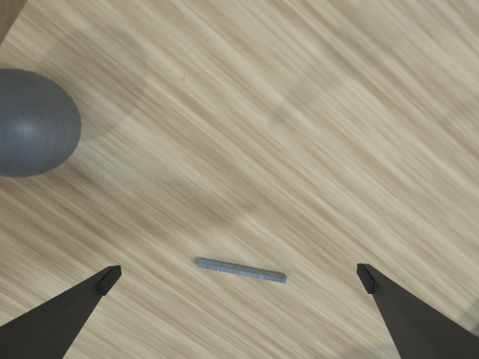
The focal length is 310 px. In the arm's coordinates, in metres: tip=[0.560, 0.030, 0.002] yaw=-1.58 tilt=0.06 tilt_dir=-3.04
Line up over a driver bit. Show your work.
Driver bit: pixel (242, 270)
Spot straight below the gripper: (246, 197)
Error right in the picture ≈ -0.004 m
Error up in the picture ≈ -0.052 m
Picture right, in the arm's axes = (cos(yaw), sin(yaw)) = (cos(-1.58), sin(-1.58)) = (-0.009, -1.000)
Picture up, in the arm's axes = (-sin(yaw), cos(yaw)) = (1.000, -0.009)
Move = error right · picture right + error up · picture up = -0.004 · (-0.009, -1.000) + (-0.052) · (1.000, -0.009) = (-0.052, 0.004) m
Target = tip + move = (0.560, 0.030) + (-0.052, 0.004) = (0.508, 0.034) m
Distance to move = √((-0.052)² + 0.004²) = 0.052 m
Lined up before moving (within 0.02 m)? 0.052 ≥ 0.02, so no
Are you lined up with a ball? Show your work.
Ball: pixel (29, 123)
Spot straight below the gripper: (246, 197)
Error right in the picture ≈ -0.098 m
Error up in the picture ≈ 0.056 m
Picture right, in the arm's axes = (cos(yaw), sin(yaw)) = (cos(-1.58), sin(-1.58)) = (-0.009, -1.000)
Picture up, in the arm's axes = (-sin(yaw), cos(yaw)) = (1.000, -0.009)
Move = error right · picture right + error up · picture up = -0.098 · (-0.009, -1.000) + 0.056 · (1.000, -0.009) = (0.057, 0.097) m
Target = tip + move = (0.560, 0.030) + (0.057, 0.097) = (0.617, 0.127) m
Distance to move = √(0.057² + 0.097²) = 0.113 m
Lined up (within 0.02 m)? 0.113 ≥ 0.02, so no
